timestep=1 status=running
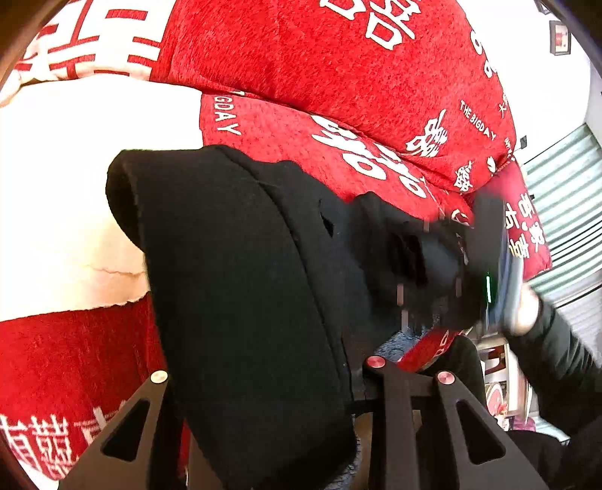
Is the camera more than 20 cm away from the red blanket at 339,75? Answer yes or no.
yes
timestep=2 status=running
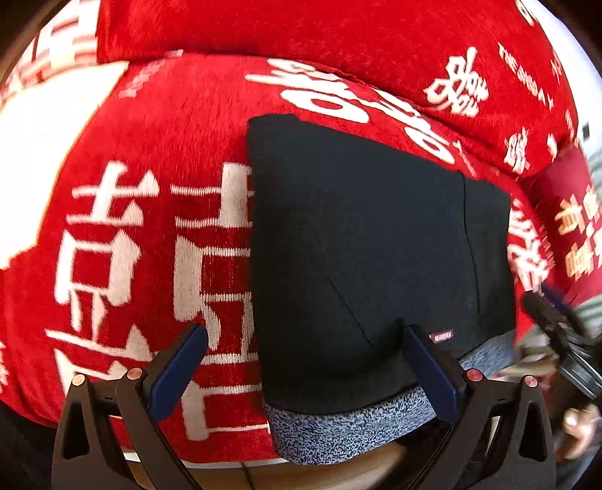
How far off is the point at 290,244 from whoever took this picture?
11.3 cm
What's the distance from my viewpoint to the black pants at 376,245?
12.3 cm
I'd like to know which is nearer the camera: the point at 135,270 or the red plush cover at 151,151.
the point at 135,270
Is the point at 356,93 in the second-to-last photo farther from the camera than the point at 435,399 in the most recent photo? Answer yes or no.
yes
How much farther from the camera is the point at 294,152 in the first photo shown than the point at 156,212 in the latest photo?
18.2 cm
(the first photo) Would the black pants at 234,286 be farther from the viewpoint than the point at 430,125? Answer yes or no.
no
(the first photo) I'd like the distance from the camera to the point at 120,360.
12.7 cm
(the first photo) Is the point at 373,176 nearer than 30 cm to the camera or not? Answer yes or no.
no
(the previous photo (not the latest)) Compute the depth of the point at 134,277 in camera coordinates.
15.7 cm
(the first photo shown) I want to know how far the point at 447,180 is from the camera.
70.7 cm
